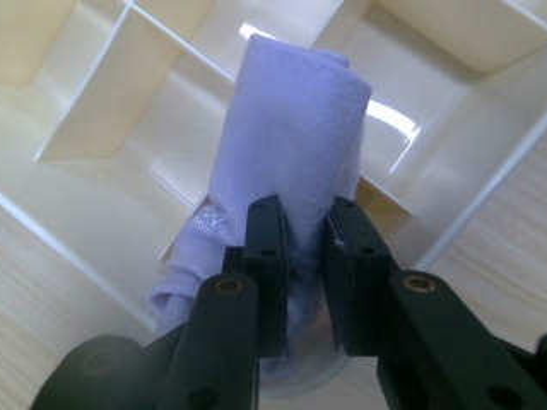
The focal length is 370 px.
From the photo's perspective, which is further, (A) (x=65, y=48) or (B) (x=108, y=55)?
(A) (x=65, y=48)

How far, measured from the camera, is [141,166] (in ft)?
0.574

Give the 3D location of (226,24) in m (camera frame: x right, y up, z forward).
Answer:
(-0.021, 0.080, 0.163)

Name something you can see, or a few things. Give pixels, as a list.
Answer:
- cloth [291, 128]

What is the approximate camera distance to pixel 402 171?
159 millimetres

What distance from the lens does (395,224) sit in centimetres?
12.7

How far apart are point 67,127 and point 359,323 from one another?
11.9 cm

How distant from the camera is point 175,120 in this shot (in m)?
0.171

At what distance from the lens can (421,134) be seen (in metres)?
0.157

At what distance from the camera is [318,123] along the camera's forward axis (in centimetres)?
9.0

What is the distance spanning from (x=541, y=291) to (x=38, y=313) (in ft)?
0.788

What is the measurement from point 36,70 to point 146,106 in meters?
0.059

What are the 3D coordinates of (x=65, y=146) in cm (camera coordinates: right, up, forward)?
(-7.8, 2.2, 13.7)

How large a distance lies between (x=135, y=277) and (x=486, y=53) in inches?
5.60

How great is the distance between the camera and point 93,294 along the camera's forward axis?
0.613 feet

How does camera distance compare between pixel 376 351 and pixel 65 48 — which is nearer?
pixel 376 351

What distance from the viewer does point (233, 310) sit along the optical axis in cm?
6.2
